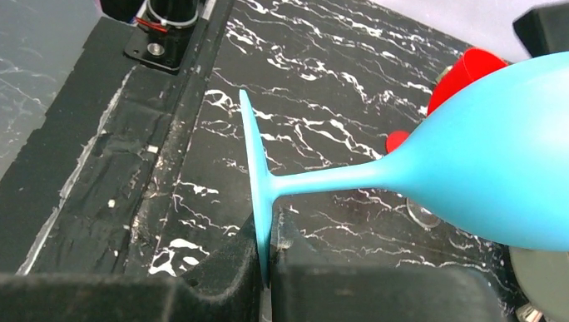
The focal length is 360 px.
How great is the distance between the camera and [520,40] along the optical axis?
263 mm

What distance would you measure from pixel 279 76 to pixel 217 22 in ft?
0.410

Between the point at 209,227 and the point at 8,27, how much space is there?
0.325 metres

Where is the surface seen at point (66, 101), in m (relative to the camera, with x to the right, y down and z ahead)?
(-0.234, -0.063, 0.390)

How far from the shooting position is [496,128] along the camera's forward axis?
114 millimetres

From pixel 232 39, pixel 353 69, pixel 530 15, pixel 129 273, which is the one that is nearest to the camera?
pixel 530 15

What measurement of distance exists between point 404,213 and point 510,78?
379mm

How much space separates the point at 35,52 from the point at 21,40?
0.072ft

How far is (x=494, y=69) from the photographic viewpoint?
429mm

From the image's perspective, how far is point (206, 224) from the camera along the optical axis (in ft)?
1.223

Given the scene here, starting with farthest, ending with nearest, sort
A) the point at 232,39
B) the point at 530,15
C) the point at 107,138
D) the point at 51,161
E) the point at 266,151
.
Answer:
the point at 232,39 → the point at 266,151 → the point at 107,138 → the point at 51,161 → the point at 530,15

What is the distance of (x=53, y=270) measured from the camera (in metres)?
0.305

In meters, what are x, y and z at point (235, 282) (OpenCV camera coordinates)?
(-0.010, 0.024, 0.071)

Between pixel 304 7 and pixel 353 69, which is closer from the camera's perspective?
pixel 353 69

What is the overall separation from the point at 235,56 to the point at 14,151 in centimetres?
29.0

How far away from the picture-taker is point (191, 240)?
0.358 metres

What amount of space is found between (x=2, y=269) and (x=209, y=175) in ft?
0.651

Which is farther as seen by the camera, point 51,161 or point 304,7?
point 304,7

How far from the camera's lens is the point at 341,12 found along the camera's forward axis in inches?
26.46

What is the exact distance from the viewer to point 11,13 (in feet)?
1.397

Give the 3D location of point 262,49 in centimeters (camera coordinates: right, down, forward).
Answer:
(-3.3, -16.6, 54.5)

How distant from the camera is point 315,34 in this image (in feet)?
2.003
